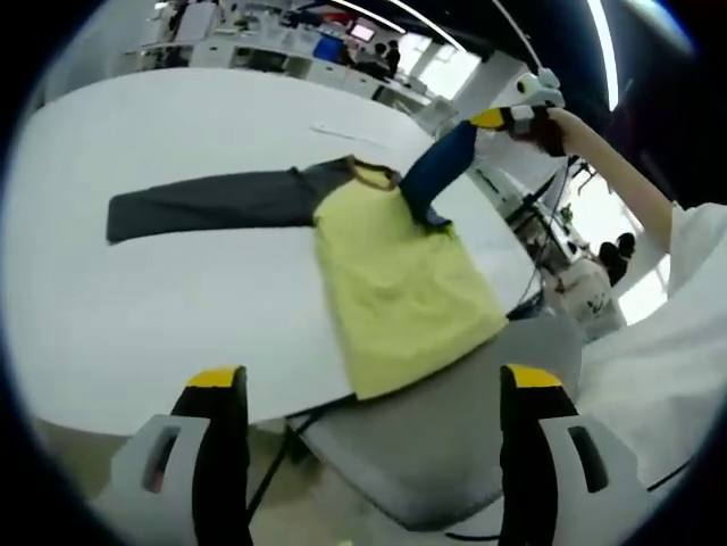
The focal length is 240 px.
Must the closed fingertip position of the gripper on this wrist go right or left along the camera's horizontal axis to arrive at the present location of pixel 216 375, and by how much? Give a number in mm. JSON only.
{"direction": "left", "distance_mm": 62}

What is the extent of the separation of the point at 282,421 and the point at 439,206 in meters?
0.573

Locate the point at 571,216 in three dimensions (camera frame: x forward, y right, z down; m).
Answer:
(2.378, 2.689, -0.685)

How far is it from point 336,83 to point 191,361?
8.576 ft

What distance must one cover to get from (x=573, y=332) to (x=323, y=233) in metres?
0.440

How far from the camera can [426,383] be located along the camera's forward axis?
0.283m

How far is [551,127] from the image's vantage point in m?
0.250

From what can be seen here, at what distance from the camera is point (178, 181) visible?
253mm

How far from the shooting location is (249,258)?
0.257m

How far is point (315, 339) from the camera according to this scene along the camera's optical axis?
0.797 ft

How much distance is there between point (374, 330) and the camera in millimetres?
275

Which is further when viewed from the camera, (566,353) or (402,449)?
(566,353)

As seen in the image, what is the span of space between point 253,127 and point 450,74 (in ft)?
19.624

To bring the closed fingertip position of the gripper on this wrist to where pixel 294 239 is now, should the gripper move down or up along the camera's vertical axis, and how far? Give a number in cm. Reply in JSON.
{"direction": "up", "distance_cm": 8.8}

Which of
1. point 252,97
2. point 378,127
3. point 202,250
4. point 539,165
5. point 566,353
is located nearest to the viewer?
point 202,250

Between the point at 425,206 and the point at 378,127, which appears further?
the point at 378,127

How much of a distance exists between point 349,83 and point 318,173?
7.603 feet

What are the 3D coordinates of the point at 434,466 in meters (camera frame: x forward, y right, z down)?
(0.200, 0.071, 0.229)

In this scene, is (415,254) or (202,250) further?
(415,254)

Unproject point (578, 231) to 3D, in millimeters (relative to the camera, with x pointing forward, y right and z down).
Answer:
(2704, 3207, -560)

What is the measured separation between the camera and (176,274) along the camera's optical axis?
7.71 inches

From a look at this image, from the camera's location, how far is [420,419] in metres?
0.240

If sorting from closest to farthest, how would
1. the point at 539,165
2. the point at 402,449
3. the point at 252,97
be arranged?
the point at 402,449 → the point at 252,97 → the point at 539,165

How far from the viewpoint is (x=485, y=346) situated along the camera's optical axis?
14.86 inches

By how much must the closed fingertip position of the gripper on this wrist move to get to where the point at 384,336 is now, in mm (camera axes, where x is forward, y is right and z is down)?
(154, 16, 31)

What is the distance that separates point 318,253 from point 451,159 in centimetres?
24.2

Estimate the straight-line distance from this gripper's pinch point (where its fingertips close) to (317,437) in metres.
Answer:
0.129
